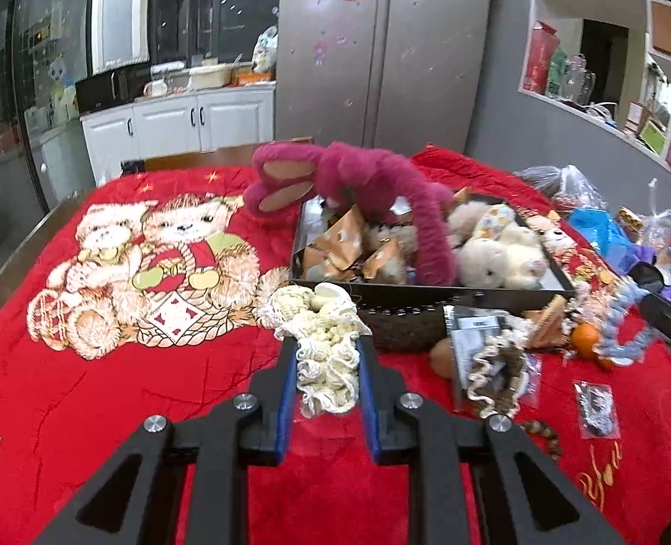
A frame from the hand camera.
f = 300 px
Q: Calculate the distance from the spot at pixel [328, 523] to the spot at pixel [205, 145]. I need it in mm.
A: 1793
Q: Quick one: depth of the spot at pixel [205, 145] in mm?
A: 1494
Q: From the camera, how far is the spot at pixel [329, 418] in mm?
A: 189
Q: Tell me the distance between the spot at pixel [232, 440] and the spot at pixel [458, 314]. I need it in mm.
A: 192
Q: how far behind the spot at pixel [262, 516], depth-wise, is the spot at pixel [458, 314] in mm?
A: 81
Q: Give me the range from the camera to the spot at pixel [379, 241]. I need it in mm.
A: 296
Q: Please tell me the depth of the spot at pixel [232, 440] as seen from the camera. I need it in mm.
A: 62
